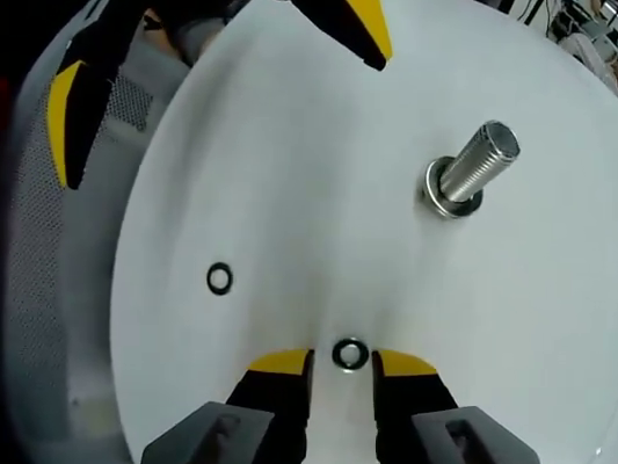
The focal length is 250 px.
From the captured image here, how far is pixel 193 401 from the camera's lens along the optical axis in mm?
123

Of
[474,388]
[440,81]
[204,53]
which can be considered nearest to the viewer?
[474,388]

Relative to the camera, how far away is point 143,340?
137 millimetres

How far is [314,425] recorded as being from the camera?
0.111m

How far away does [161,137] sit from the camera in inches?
6.88

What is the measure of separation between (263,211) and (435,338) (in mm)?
123

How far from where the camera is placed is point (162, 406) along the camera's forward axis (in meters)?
0.124

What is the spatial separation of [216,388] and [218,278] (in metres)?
0.070

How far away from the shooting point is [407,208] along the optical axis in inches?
5.22

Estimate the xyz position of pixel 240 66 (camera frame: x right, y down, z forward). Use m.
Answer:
(-0.066, -0.150, 0.182)

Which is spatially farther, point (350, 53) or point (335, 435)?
point (350, 53)

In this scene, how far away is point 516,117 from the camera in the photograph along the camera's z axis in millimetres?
137

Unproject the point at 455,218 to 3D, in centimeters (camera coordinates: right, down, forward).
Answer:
(8.5, -0.9, 12.6)

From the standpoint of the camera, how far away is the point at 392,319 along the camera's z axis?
0.120m

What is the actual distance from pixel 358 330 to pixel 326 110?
0.141 metres

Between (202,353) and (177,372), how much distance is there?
0.029 meters

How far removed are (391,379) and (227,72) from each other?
24.9 cm

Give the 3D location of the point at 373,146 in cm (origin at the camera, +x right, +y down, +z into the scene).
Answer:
(4.0, -5.4, 14.4)

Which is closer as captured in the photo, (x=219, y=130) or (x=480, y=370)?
(x=480, y=370)

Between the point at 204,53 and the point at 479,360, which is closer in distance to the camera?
the point at 479,360

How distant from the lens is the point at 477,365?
10.5cm

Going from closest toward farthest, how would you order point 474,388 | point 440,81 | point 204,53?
point 474,388 → point 440,81 → point 204,53

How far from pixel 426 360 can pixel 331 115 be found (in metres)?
0.164
